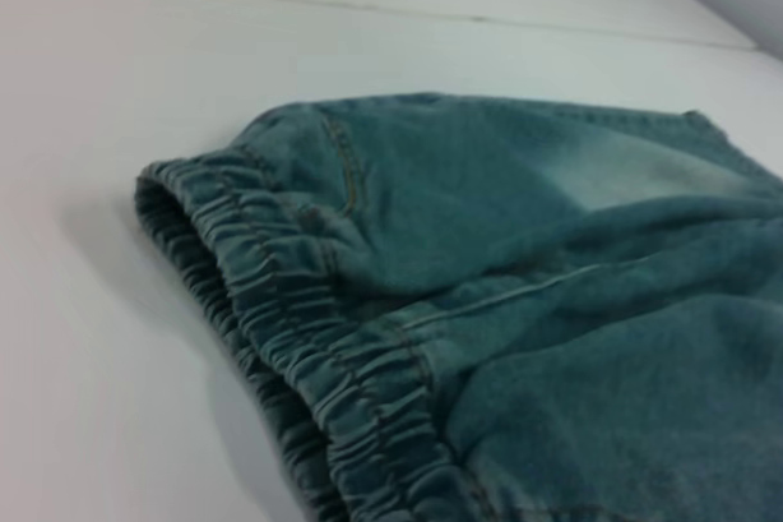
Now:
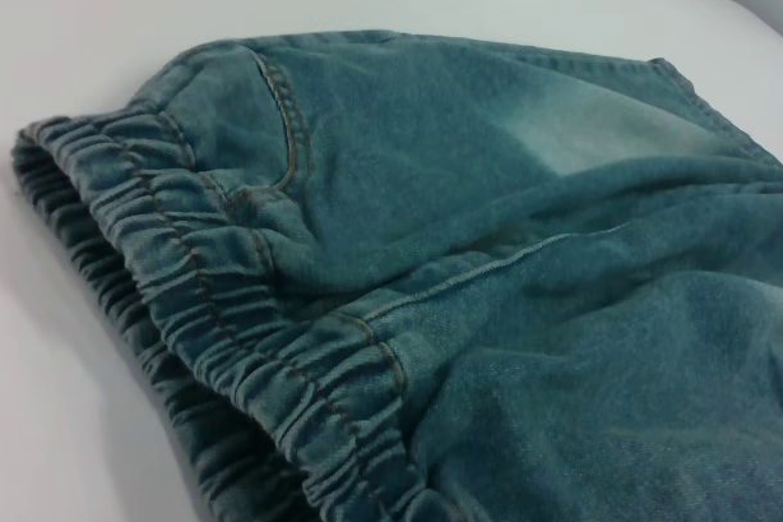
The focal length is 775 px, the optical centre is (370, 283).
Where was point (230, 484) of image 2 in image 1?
[307, 456]
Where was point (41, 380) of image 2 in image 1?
[160, 369]
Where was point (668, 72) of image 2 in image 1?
[702, 123]
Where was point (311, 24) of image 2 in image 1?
[369, 88]
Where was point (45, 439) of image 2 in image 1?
[165, 413]
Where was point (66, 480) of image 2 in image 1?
[182, 444]
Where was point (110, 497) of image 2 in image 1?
[216, 458]
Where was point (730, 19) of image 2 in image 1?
[766, 72]
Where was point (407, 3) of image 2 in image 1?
[454, 67]
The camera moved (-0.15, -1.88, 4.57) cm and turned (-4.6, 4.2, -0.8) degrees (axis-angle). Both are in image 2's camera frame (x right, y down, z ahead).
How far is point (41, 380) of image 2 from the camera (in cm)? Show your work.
In image 1: (160, 369)
Lens distortion: small
Corrected for the turn = (160, 369) rotated by (4.6, -4.2, 0.8) degrees = (98, 304)
Disparity in y = 304 − 380 = -76 px
Pixels from centre = 304 − 283 = 21 px
Depth = (focal length × move down − pixels from centre × move ahead) / disparity = (775 × (-1.88) − 21 × 4.57) / (-76) = (-1457 − 95.97) / (-76) = -1552.97 / (-76) = 20.4 cm
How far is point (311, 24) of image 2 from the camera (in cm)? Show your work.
In image 1: (369, 88)
Lens distortion: small
Corrected for the turn = (369, 88) rotated by (4.6, -4.2, 0.8) degrees = (315, 19)
Disparity in y = 19 − 24 = -5 px, too small to triangulate
Depth ≈ 40.6 cm
